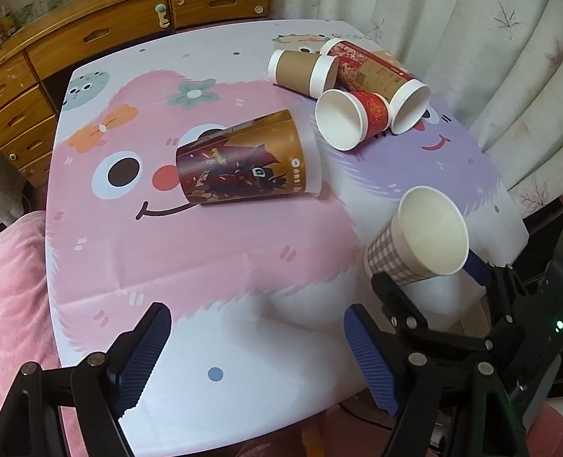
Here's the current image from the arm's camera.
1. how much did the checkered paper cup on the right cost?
Can't tell the cup's price from a photo.
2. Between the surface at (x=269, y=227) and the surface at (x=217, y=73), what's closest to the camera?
The surface at (x=269, y=227)
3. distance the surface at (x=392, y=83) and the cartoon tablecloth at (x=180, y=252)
43.3 cm
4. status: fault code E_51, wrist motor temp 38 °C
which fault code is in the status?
E_51
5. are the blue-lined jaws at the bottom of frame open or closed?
They're open, with a wide gap between them.
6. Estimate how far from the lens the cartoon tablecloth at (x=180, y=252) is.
31.5 cm
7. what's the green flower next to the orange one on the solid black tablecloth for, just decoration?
Tablecloth isn't black; it's white, pink and purple.
